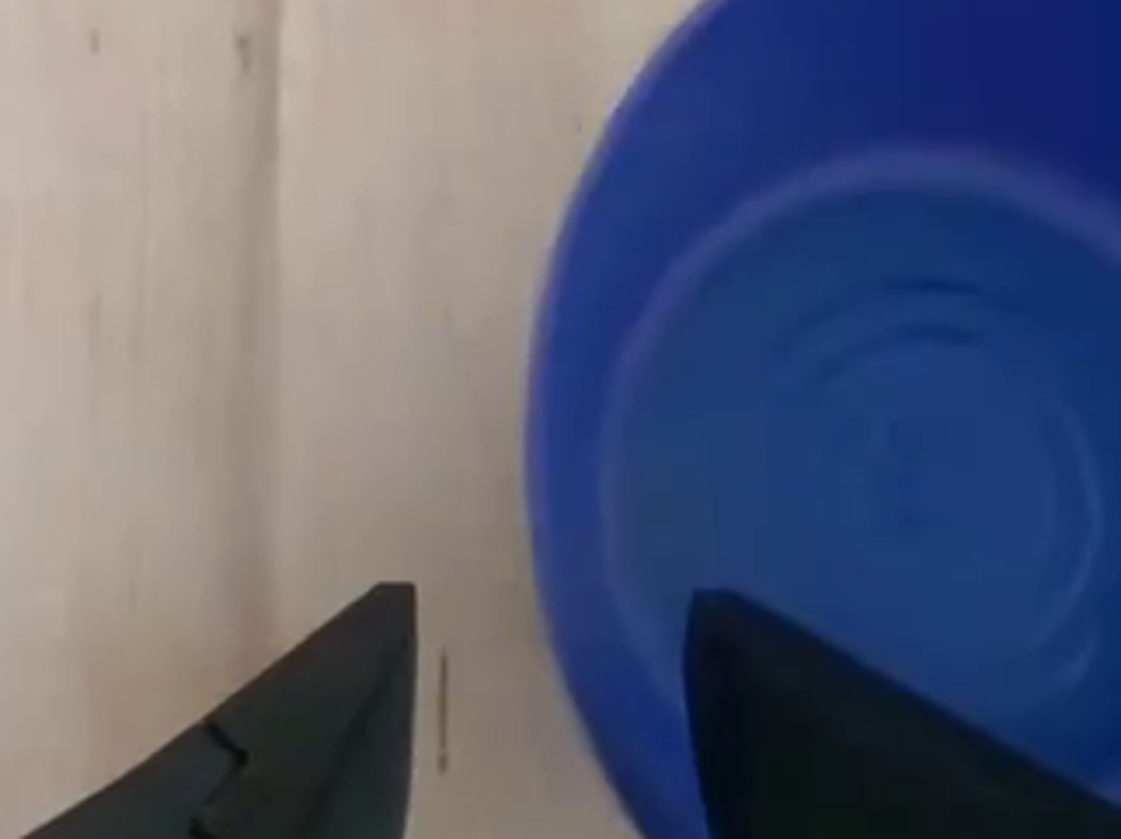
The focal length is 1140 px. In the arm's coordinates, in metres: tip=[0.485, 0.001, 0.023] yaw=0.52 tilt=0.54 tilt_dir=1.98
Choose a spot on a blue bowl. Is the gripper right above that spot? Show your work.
Blue bowl: at (1070, 308)
Where the gripper would land: (533, 628)
Error right in the picture ≈ 0.062 m
Error up in the picture ≈ 0.037 m
Picture right, in the arm's axes = (cos(yaw), sin(yaw)) = (cos(0.52), sin(0.52)) = (0.868, 0.497)
Picture up, in the arm's axes = (-sin(yaw), cos(yaw)) = (-0.497, 0.868)
Move = error right × picture right + error up × picture up = 0.062 × (0.868, 0.497) + 0.037 × (-0.497, 0.868) = (0.035, 0.063) m
New position = tip + move = (0.485, 0.001) + (0.035, 0.063) = (0.520, 0.064) m
Distance to move = √(0.035² + 0.063²) = 0.072 m
Lined up (within 0.02 m)? 0.072 ≥ 0.02, so no
